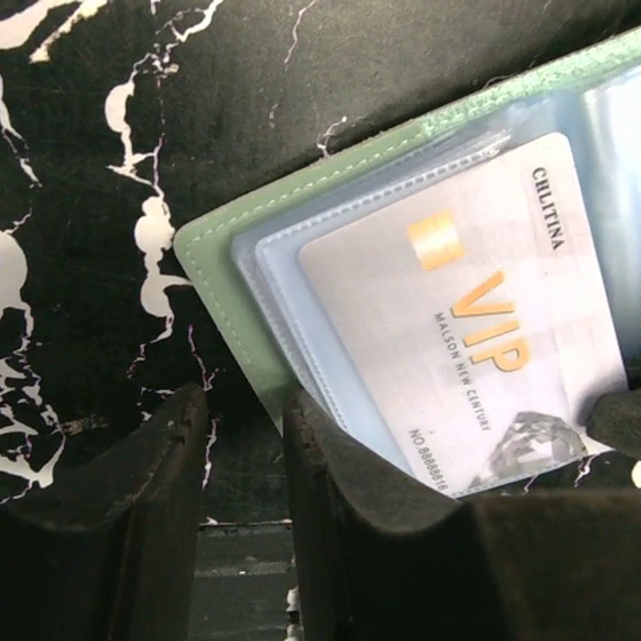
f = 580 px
Could a small rightward step, from the camera's view, help line the gripper up with the VIP credit card located at (x=456, y=281)?
yes
Suppose a robot must pull the sage-green card holder located at (x=204, y=239), not push it, so it ends up further off-centre in the image. Which side of the sage-green card holder located at (x=204, y=239) should the gripper hold, left or right?
left
Once the photo is flipped left to right, which side of the frame holds the sage-green card holder located at (x=204, y=239), left or right?
right
